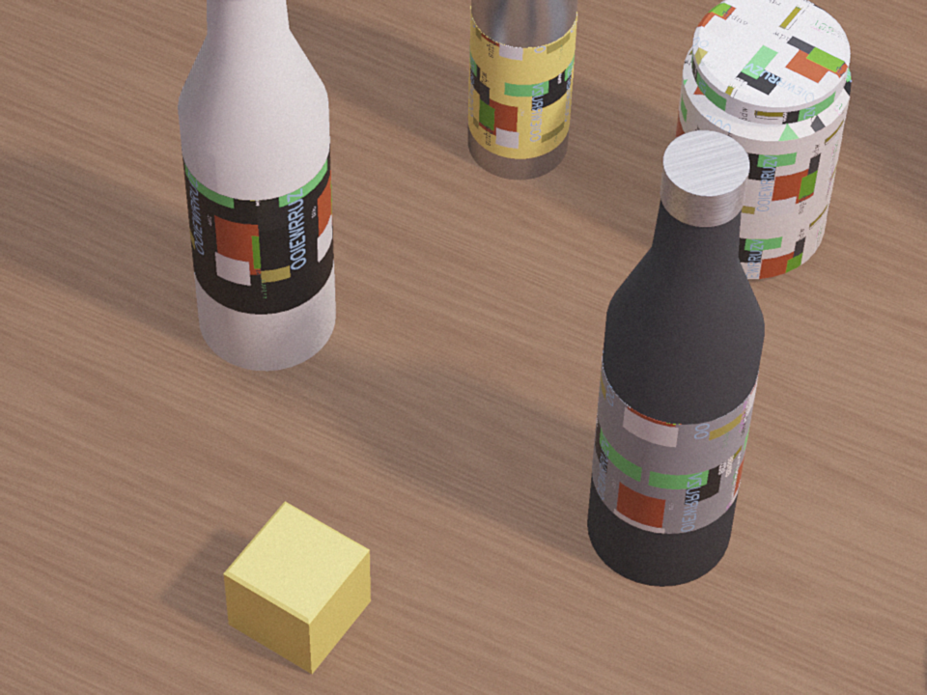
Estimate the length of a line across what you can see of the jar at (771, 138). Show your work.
True span ~ 6.9 cm
Edge pixels: (677, 128), (839, 146)
Span in pixels = sqrt((839 - 677)**2 + (146 - 128)**2) = 163 px
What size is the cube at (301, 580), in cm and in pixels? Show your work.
True span ~ 5.5 cm
Edge pixels: (263, 644), (332, 529)
Span in pixels = sqrt((332 - 263)**2 + (644 - 529)**2) = 134 px
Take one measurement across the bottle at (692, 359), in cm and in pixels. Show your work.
True span ~ 5.9 cm
Edge pixels: (602, 350), (759, 366)
Span in pixels = sqrt((759 - 602)**2 + (366 - 350)**2) = 158 px
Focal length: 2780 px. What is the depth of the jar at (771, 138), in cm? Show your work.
Depth = focal length * true span / span in pixels = 2780 * 6.9 / 163 = 117.7 cm
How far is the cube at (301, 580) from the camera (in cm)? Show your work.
Depth = focal length * true span / span in pixels = 2780 * 5.5 / 134 = 114.1 cm
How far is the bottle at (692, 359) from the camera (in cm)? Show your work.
Depth = focal length * true span / span in pixels = 2780 * 5.9 / 158 = 103.8 cm
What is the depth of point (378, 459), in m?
1.174
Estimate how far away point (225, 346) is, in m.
1.195
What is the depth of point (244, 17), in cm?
104.7
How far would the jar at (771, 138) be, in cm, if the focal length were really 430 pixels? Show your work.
Depth = focal length * true span / span in pixels = 430 * 6.9 / 163 = 18.2 cm
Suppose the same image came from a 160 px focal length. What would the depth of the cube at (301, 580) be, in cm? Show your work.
Depth = focal length * true span / span in pixels = 160 * 5.5 / 134 = 6.6 cm
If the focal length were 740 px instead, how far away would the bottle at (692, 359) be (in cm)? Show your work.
Depth = focal length * true span / span in pixels = 740 * 5.9 / 158 = 27.6 cm
